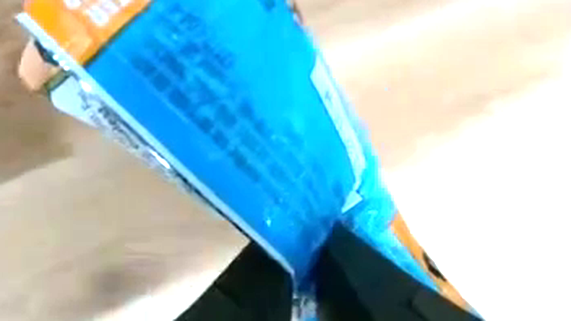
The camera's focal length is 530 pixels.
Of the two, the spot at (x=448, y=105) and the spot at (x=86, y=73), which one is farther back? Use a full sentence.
From the camera's viewpoint, the farther of the spot at (x=448, y=105) and the spot at (x=86, y=73) is the spot at (x=448, y=105).
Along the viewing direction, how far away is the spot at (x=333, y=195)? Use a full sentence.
Relative to the camera, the spot at (x=333, y=195) sits at a depth of 9.5 cm.
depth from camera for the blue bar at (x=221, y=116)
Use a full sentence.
The z-distance from the camera to the blue bar at (x=221, y=116) is 7.9 cm.
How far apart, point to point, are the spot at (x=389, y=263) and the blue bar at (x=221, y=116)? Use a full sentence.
A string stretched from the spot at (x=389, y=263) to the blue bar at (x=221, y=116) would measure 3.5 cm.
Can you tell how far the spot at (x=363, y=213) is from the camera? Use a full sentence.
Along the camera's viewing axis, the spot at (x=363, y=213) is 10.2 cm out.
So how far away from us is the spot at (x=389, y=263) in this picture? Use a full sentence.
Relative to the camera, the spot at (x=389, y=263) sits at a depth of 8.4 cm.
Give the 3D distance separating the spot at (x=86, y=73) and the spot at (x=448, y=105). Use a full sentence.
The spot at (x=448, y=105) lies at a distance from the spot at (x=86, y=73) of about 12.8 cm.
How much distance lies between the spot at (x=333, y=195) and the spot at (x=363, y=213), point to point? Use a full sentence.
The vector from the spot at (x=333, y=195) to the spot at (x=363, y=213) has a length of 1.1 cm.
